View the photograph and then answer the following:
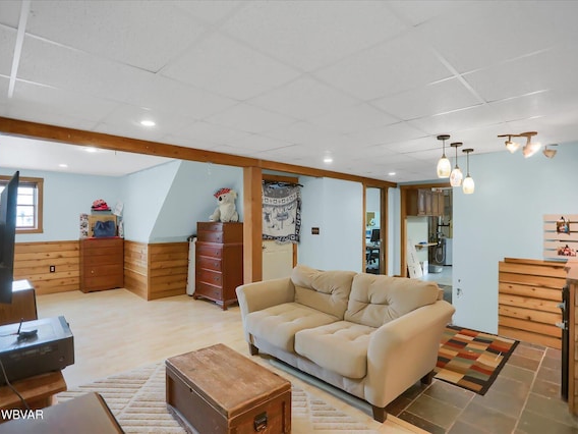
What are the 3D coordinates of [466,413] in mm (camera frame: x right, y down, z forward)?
(1314, 1452, 2365)

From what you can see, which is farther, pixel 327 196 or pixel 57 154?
pixel 327 196

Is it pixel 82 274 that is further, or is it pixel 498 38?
pixel 82 274

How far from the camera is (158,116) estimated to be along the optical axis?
263 cm

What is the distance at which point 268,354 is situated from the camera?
3264mm

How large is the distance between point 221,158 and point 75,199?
393cm

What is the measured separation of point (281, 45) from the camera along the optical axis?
1552 mm

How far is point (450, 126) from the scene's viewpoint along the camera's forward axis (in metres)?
2.94

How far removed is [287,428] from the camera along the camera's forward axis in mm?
2004

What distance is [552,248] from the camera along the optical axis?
3636 mm

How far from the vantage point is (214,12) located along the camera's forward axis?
1.31 meters

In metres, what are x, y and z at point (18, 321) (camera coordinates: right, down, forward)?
(-2.10, 0.81, 2.44)

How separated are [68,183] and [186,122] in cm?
471

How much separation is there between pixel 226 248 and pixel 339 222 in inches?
91.8

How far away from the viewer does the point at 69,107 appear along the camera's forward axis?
2397 mm

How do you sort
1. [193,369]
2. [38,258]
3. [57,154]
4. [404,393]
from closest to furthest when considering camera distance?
[193,369] < [404,393] < [57,154] < [38,258]

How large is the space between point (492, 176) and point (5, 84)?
4874 mm

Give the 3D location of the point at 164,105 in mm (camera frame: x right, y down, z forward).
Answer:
(-936, -836, 2372)

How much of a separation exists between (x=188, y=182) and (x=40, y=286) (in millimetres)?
3457

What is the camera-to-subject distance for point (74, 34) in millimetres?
1455

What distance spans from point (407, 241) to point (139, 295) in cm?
589

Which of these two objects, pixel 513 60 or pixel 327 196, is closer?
pixel 513 60

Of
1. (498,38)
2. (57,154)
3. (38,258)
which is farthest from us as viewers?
(38,258)
